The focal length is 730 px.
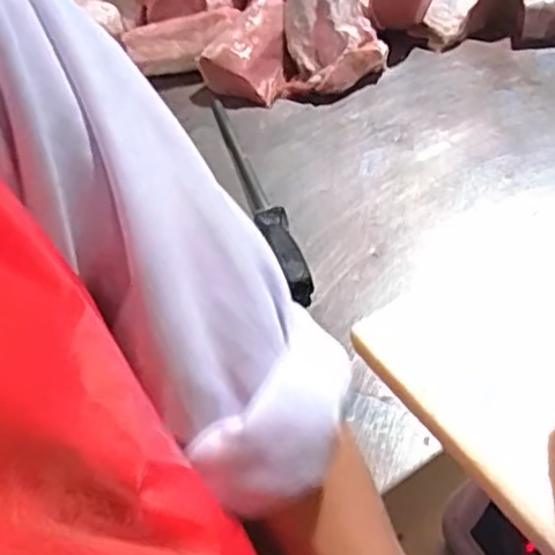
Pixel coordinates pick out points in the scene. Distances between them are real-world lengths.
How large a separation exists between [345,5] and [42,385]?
34.01 inches

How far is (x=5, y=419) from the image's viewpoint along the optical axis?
21.5 cm

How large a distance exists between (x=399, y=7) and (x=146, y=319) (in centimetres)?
85.2

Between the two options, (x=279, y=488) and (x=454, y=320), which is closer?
(x=279, y=488)

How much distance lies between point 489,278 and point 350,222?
0.625 feet

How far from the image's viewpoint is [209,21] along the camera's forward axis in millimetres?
1057

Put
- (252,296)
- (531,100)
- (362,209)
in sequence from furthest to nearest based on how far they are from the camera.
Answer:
(531,100) → (362,209) → (252,296)

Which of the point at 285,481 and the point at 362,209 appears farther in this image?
the point at 362,209

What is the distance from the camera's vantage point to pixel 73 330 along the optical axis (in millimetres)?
242

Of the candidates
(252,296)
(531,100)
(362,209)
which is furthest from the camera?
(531,100)

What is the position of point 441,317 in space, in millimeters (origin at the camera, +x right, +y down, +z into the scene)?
(163, 40, 716)

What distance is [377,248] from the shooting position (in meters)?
0.780

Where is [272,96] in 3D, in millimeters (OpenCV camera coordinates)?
(-5, -251, 1025)

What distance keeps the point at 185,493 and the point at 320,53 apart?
80.2 centimetres

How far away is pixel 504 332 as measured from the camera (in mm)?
674

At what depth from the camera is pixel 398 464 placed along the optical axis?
617 mm

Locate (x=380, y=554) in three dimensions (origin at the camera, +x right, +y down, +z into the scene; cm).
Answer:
(5.4, 14.4, 37.6)

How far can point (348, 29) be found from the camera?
98.4 centimetres

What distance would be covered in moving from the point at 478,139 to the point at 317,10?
28.3 centimetres

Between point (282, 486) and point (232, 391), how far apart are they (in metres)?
0.050

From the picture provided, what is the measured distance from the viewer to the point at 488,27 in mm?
1048

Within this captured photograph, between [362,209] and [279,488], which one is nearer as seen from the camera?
[279,488]

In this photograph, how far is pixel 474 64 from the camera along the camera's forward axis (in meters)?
1.023
